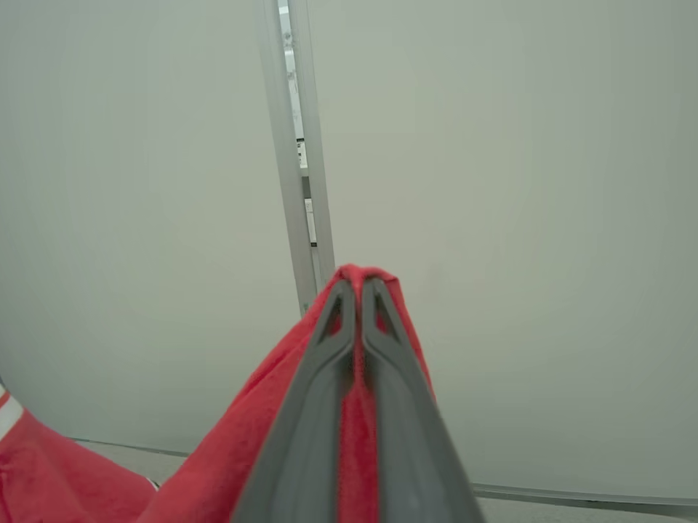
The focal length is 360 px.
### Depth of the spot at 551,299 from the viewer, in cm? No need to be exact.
62 centimetres

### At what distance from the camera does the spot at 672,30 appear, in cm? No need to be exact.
48 centimetres

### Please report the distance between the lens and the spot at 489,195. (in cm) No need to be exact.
59 centimetres

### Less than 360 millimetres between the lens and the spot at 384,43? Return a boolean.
false

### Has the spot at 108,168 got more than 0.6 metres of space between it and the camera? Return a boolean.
true

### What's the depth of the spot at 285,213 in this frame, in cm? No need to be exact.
67 centimetres

